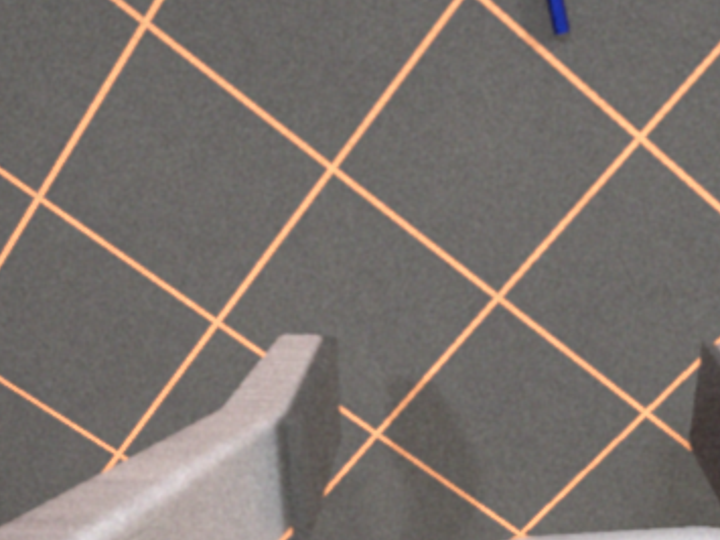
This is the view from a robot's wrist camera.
need to line the fingers up with the spot at pixel (35, 49), which way, left or right? Answer in a sentence. That's left.
Along the approach vector, what's the offset from the TCP to the spot at pixel (35, 49)? Tell me briefly. 4 centimeters or so.
